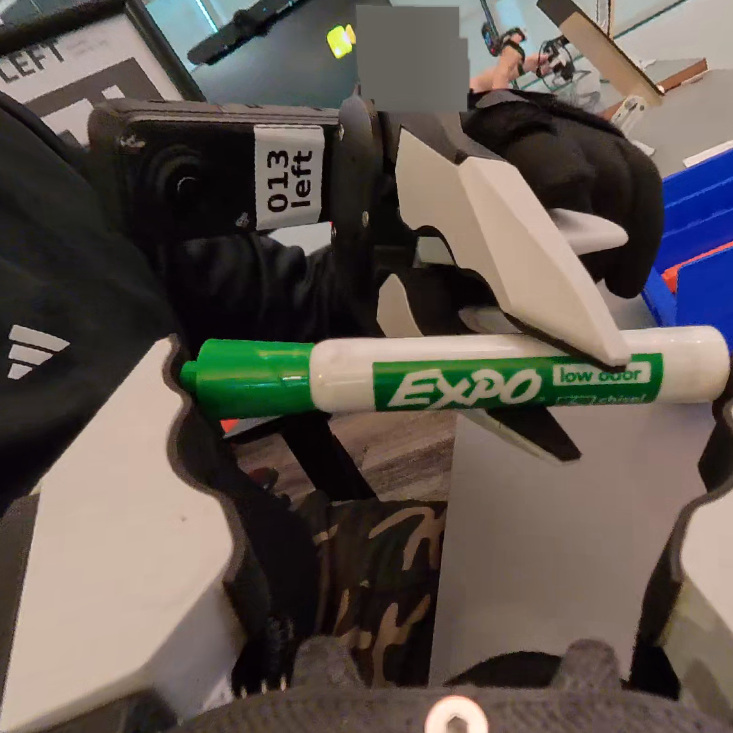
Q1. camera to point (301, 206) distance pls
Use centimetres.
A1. Around 22 cm.

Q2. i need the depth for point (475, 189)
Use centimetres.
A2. Around 12 cm.

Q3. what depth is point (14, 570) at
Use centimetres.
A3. Around 8 cm.

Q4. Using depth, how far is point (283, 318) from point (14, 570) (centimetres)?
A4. Around 36 cm.

